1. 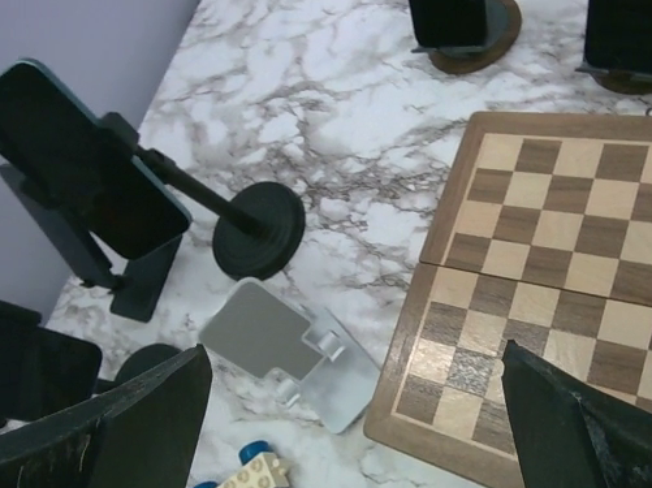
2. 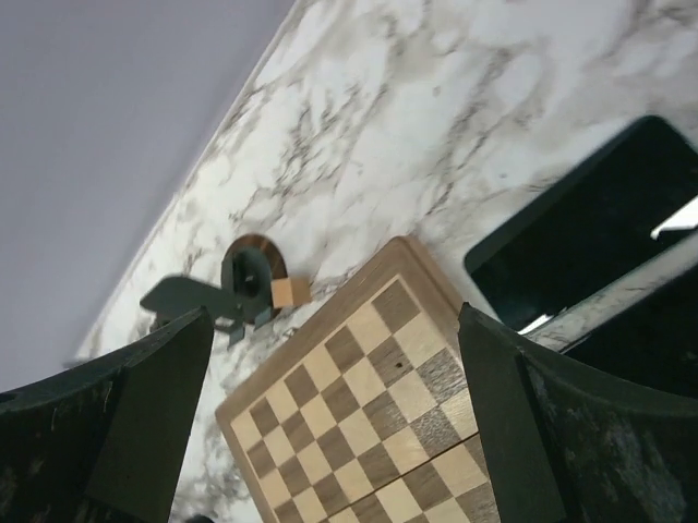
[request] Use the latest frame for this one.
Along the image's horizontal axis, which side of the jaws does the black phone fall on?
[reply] right
